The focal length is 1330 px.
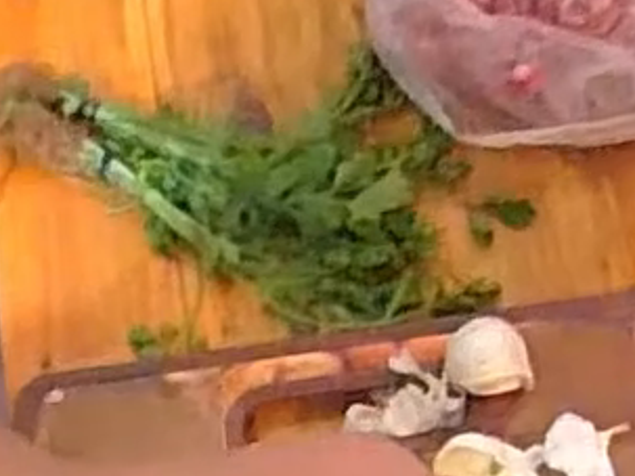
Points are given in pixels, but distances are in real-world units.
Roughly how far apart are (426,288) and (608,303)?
8.3 cm

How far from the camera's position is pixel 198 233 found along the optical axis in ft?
2.04

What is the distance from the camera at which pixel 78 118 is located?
645mm

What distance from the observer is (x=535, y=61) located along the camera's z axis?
2.016ft

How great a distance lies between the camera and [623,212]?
0.64 m

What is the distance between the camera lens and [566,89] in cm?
61.1

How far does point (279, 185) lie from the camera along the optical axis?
610 mm

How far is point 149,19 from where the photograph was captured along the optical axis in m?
0.69

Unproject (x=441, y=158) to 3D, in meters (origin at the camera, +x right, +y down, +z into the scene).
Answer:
(0.060, -0.039, 0.649)

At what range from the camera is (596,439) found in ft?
1.89

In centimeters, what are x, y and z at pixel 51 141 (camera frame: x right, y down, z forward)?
(-12.7, -4.6, 63.8)

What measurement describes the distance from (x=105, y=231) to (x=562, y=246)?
22.0 centimetres

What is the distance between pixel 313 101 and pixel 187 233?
0.310 feet

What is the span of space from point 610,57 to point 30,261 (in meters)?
0.29

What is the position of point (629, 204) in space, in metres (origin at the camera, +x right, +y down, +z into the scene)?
(0.151, -0.016, 0.644)

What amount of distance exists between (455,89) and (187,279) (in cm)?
15.6

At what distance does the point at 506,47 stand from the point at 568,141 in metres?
0.05

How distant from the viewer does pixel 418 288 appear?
61.4 cm
